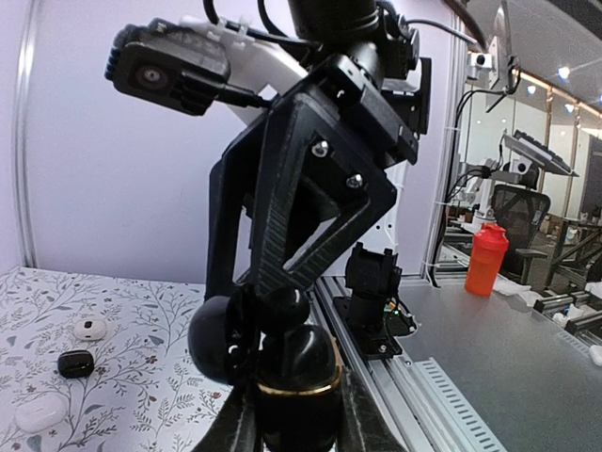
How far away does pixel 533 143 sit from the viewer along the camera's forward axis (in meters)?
0.530

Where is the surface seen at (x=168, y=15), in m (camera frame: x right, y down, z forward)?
(-0.275, -0.438, 0.548)

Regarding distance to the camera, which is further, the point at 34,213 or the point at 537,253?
the point at 537,253

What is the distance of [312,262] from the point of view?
122mm

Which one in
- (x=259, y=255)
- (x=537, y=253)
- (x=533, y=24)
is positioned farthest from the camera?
(x=533, y=24)

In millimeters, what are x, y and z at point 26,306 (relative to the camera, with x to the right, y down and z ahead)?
(-507, 159, 436)

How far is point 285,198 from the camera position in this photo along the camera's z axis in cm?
11.5

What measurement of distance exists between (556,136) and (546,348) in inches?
186.56

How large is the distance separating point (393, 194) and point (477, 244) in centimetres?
67.1

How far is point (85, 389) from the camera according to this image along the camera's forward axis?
306 mm

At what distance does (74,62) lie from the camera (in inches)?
21.24

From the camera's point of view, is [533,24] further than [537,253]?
Yes

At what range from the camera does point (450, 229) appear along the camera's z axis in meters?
1.249

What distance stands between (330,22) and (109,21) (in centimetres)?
65.4

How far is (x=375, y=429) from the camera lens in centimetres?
6.1

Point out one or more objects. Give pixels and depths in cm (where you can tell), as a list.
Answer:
- charging case [299, 372]: 6.9 cm
- lid [221, 340]

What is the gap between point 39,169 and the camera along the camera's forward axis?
584mm

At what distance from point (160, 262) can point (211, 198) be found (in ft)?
1.933
